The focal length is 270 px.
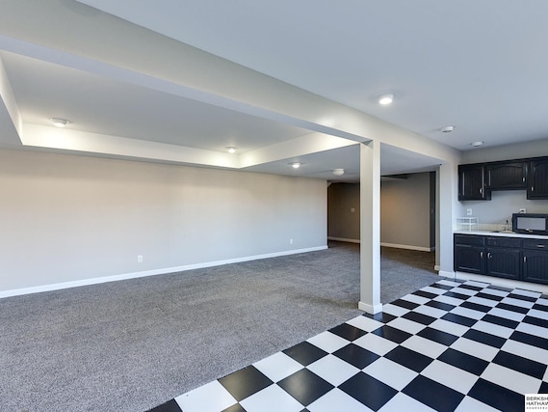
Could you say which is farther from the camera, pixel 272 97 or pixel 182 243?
pixel 182 243

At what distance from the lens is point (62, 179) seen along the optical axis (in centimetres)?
452

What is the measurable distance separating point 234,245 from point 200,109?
3.82 meters

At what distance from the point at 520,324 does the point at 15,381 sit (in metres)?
4.65

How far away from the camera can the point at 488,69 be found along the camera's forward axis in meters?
2.11

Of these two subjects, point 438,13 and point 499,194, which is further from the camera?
point 499,194

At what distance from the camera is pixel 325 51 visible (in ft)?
6.25

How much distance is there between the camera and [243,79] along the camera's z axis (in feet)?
6.99

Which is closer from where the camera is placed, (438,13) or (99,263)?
(438,13)

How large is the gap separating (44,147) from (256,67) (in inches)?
139

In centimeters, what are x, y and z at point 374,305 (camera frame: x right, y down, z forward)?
(121, 119, 324)

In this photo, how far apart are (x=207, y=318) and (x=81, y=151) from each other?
3109 mm

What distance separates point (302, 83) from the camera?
2389mm

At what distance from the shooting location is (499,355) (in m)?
2.29

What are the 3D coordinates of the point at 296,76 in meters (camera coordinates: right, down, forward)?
(0.19, -1.07, 2.27)

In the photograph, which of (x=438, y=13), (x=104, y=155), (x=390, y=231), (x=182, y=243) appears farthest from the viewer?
(x=390, y=231)

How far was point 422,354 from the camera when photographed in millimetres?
2341

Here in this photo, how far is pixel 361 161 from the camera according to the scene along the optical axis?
133 inches

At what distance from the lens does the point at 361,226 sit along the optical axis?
336 centimetres

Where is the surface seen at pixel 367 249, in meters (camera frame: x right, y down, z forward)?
(1.14, 0.53, 3.29)

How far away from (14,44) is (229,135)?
9.37ft

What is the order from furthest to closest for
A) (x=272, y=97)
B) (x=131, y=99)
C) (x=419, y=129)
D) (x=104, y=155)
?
1. (x=104, y=155)
2. (x=419, y=129)
3. (x=131, y=99)
4. (x=272, y=97)

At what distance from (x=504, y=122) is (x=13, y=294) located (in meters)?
7.15
